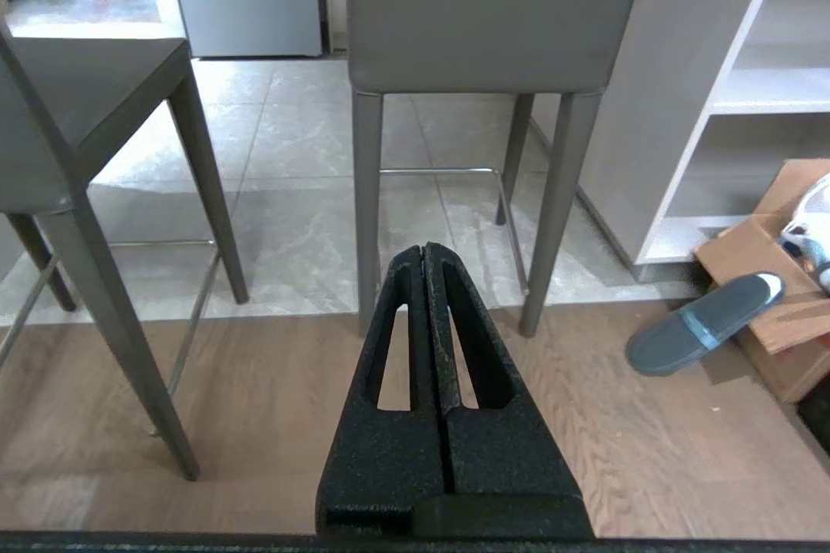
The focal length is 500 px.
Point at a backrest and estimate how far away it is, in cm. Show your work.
Pixel: (429, 44)
Opposite edges: (349, 46), (619, 46)
Apparent size = 619 − 349 = 270 px
Physical size ≈ 36.6 cm
Distance = focal length × physical size / apparent size = 500 × 36.6 / 270 = 67.8 cm
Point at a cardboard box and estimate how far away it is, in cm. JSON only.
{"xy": [794, 342], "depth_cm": 82.9}
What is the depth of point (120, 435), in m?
0.88
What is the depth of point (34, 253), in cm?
98.5
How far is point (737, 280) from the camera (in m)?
0.92
